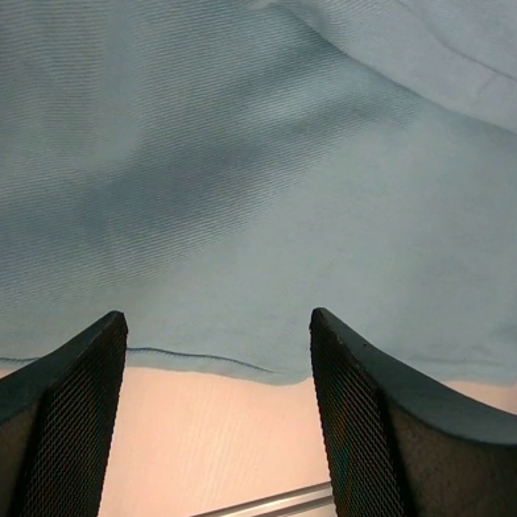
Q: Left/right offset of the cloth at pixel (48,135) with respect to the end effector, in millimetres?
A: left: 61 mm
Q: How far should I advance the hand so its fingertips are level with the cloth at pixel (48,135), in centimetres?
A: 7.6 cm
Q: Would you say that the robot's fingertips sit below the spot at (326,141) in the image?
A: yes
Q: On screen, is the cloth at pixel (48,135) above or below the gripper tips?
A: above
